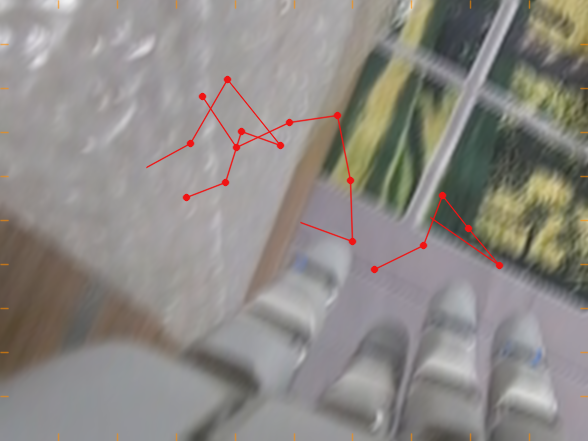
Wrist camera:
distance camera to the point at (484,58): 55.1 centimetres.
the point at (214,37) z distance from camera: 18.6 centimetres.
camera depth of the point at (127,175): 17.9 centimetres.
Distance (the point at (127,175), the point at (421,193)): 38.8 centimetres.
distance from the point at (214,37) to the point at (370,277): 37.1 centimetres.
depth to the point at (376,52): 56.8 centimetres.
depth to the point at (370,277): 54.0 centimetres.
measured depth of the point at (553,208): 52.2 centimetres.
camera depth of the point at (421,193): 54.3 centimetres.
